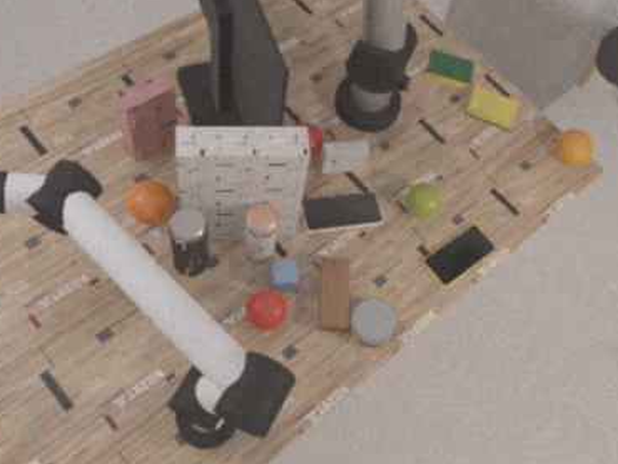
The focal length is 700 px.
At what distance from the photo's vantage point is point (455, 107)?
4.912 feet

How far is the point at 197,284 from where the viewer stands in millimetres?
1247

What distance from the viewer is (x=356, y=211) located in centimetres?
134.0

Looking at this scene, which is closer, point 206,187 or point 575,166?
point 206,187

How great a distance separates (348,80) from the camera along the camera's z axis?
1.453m

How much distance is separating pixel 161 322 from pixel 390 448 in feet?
4.204

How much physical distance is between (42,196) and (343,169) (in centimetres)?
57.8

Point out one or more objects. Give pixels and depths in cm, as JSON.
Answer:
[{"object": "can", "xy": [373, 322], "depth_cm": 120.8}, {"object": "monitor", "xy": [233, 25], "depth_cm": 121.0}, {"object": "sponge", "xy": [491, 107], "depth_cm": 147.2}, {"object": "box", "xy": [241, 174], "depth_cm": 110.5}]

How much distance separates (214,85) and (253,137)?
0.338 metres

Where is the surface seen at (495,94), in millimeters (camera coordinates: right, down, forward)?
(402, -298, 1491)

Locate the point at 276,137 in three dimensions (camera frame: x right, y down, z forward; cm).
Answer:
(-4.9, -14.4, 108.2)

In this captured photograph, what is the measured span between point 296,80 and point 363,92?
174mm

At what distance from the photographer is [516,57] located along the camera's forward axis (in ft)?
8.642

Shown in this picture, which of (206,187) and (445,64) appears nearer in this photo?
(206,187)

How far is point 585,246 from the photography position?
2417 millimetres

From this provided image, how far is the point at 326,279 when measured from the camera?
124.5cm

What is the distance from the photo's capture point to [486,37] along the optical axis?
270.3 cm
